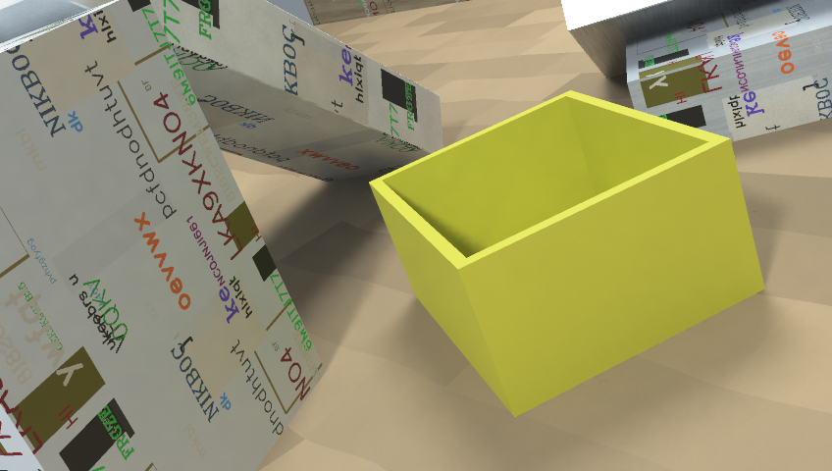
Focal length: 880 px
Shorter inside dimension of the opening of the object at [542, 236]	7.7cm
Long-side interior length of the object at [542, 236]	9.1cm
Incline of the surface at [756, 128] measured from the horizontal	90 degrees
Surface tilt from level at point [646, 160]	90 degrees
